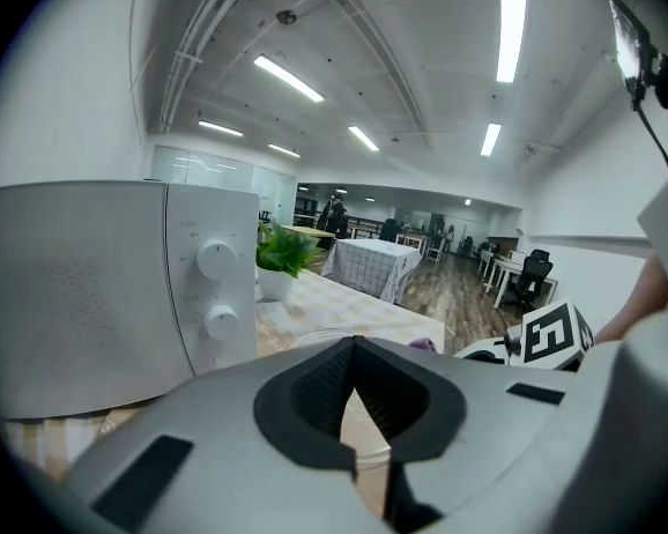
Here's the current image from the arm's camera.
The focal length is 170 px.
Depth-wise, which is further back, the spot at pixel (440, 176) or the spot at pixel (366, 179)?
The spot at pixel (366, 179) is farther.
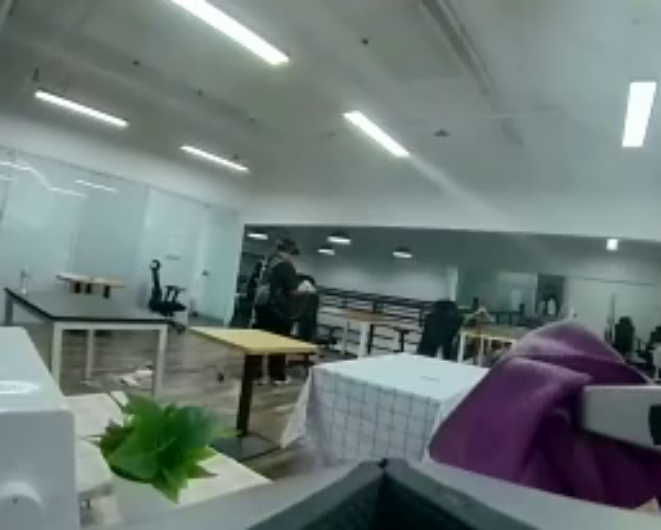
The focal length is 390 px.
Depth-wise, which is further back, the spot at pixel (446, 1) or the spot at pixel (387, 165)?
The spot at pixel (387, 165) is farther.
